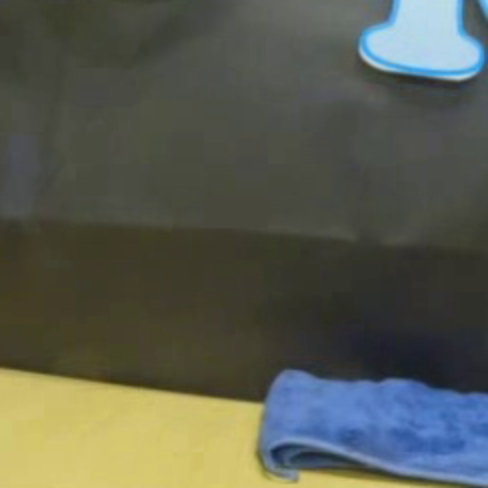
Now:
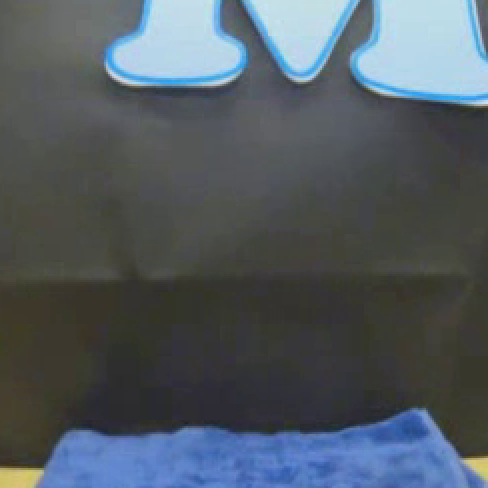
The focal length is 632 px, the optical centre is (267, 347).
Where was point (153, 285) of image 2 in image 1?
[387, 250]
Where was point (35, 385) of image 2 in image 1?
[266, 325]
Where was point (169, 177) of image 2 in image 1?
[411, 156]
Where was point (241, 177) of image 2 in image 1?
[474, 163]
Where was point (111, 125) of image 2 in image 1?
[357, 103]
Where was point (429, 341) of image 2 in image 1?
out of view
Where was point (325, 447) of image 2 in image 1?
out of view
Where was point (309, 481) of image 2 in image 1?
out of view
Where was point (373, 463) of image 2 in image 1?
out of view
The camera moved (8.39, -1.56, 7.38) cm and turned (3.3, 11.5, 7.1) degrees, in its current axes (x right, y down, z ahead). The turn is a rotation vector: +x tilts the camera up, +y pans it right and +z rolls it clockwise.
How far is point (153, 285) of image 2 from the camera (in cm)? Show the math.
Match in image 1: (387, 250)
Lens distortion: too large to triangulate
Depth ≈ 55.8 cm
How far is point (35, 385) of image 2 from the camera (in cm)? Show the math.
Match in image 1: (266, 325)
Lens distortion: too large to triangulate
Depth ≈ 56.1 cm
